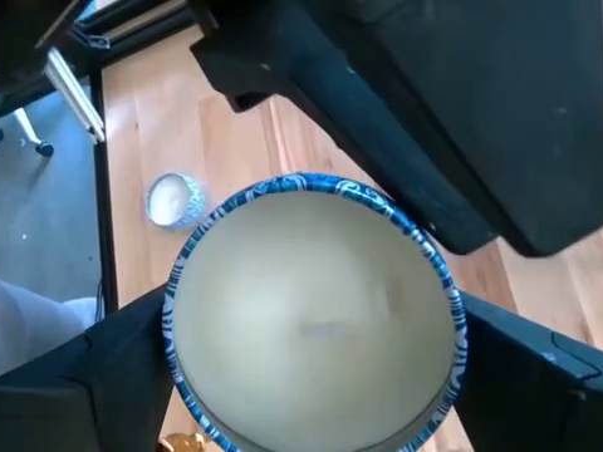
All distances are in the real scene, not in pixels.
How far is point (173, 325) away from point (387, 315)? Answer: ~4.6 centimetres
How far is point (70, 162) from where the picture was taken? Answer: Roughly 170.8 centimetres.
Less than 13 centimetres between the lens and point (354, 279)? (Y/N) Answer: Y.
